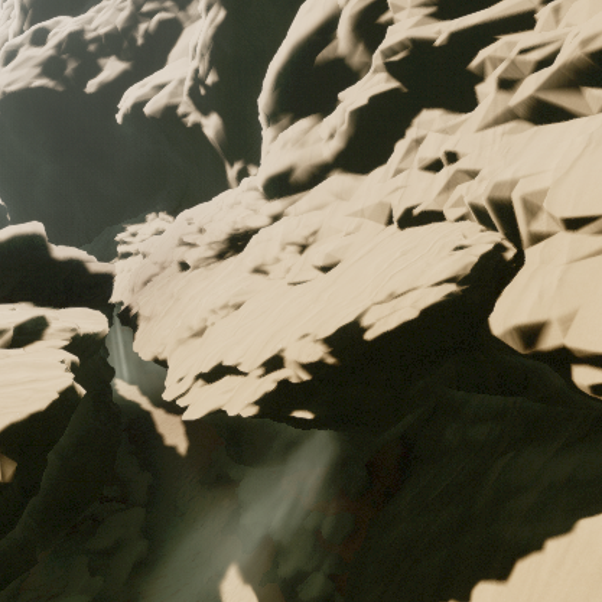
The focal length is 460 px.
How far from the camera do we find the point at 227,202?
30.2 metres

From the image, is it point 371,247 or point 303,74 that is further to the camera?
point 303,74

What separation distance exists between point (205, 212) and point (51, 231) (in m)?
52.1

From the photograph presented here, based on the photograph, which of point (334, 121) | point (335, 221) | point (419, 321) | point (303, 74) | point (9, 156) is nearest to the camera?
point (419, 321)

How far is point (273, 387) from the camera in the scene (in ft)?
42.0

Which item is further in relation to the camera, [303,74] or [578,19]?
[303,74]

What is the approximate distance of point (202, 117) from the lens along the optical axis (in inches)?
1816

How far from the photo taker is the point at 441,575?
10.8m

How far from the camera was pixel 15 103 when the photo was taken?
6297 cm

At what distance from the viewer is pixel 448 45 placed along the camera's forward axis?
56.5ft

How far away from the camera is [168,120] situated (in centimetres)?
4797

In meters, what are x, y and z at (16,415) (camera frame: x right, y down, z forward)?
(-5.61, 2.27, 8.90)

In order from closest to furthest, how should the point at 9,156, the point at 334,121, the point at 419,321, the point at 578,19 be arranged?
the point at 419,321, the point at 578,19, the point at 334,121, the point at 9,156

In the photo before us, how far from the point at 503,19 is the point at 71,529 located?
29.9m

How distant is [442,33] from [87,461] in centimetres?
2288

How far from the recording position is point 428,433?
19.2 m

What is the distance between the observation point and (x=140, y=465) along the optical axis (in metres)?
31.1

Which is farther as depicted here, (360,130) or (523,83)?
(360,130)

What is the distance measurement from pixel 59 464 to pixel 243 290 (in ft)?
34.6

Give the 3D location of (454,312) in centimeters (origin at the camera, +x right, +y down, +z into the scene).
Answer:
(384, 33, 1168)

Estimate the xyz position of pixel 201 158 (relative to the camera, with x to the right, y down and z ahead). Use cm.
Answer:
(-1016, -1436, 4790)

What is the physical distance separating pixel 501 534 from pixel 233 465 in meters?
20.2

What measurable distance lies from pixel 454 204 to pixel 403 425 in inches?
372
